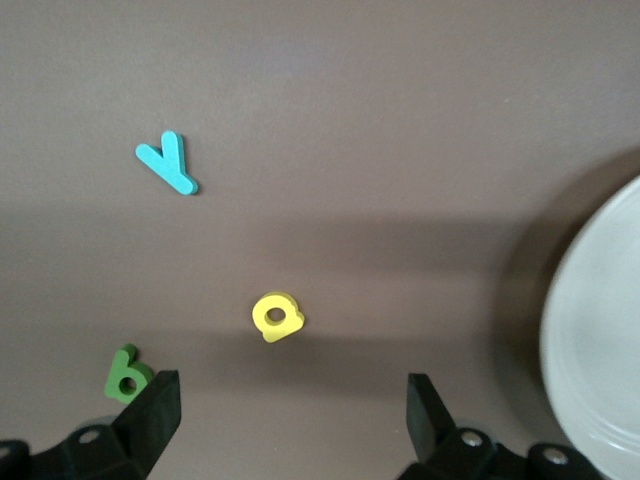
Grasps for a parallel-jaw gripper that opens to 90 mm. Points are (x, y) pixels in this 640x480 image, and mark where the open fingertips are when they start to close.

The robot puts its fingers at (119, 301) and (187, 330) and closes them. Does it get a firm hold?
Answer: No

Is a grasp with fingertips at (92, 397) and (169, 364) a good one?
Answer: Yes

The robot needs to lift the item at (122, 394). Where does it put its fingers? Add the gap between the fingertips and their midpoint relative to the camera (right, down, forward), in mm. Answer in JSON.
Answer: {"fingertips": [[98, 359], [163, 385]], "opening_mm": 42, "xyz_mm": [-114, 78, 229]}

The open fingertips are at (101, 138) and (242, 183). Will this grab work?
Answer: Yes

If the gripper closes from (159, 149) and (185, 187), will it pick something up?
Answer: No

